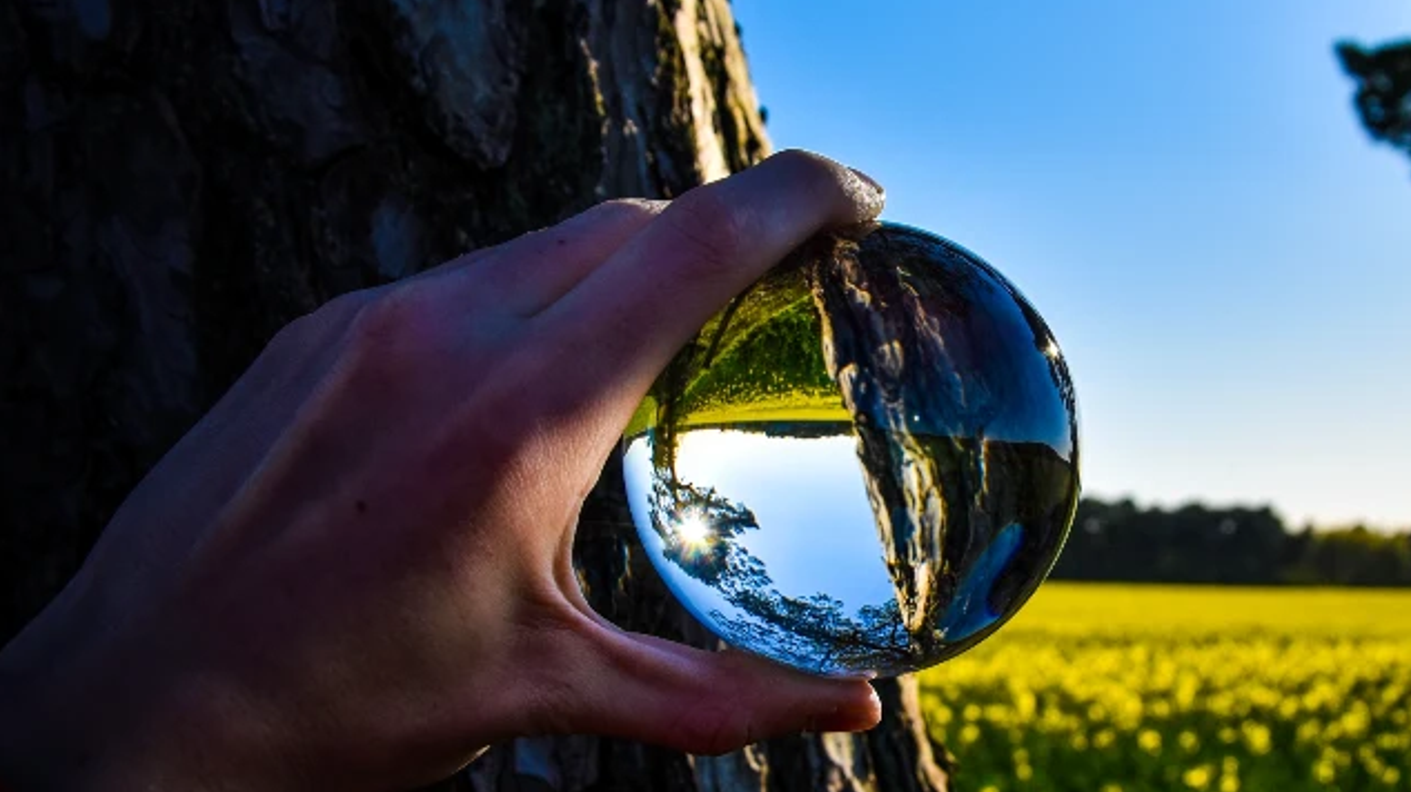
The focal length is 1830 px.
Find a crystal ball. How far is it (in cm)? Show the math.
Position in the image: (857, 454)
Edge pixels: (677, 597), (1035, 319)
Size in pixels = √((1035 − 677)² + (597 − 319)²) = 453 px
Real size ≈ 7.8 cm
Distance from the camera = focal length × real size ÷ size in pixels = 1830 × 7.8 ÷ 453 = 31.5 cm
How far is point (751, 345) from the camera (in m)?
0.31
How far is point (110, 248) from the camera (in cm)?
36.4
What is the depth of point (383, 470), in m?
0.26
